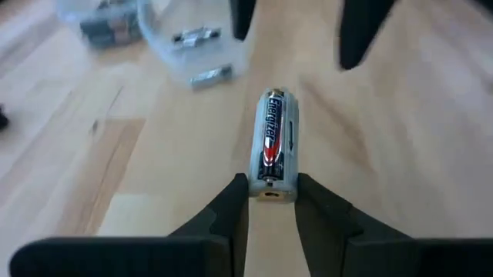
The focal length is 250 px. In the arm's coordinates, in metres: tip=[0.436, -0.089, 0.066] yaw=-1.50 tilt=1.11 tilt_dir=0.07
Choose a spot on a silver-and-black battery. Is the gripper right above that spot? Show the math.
Silver-and-black battery: pixel (273, 177)
Going straight down, the gripper lands at: (271, 183)
Error right in the picture ~ -0.001 m
Error up in the picture ~ -0.004 m
Picture right, in the arm's axes = (cos(yaw), sin(yaw)) = (cos(-1.50), sin(-1.50)) = (0.071, -0.997)
Picture up, in the arm's axes = (-sin(yaw), cos(yaw)) = (0.997, 0.071)
Move = error right * picture right + error up * picture up = -0.001 * (0.071, -0.997) + (-0.004) * (0.997, 0.071) = (-0.004, 0.001) m
Goal = tip + move = (0.436, -0.089) + (-0.004, 0.001) = (0.432, -0.088) m
Distance to move = sqrt((-0.004)**2 + 0.001**2) = 0.004 m
Lined up (within 0.02 m)? 0.004 < 0.02, so yes
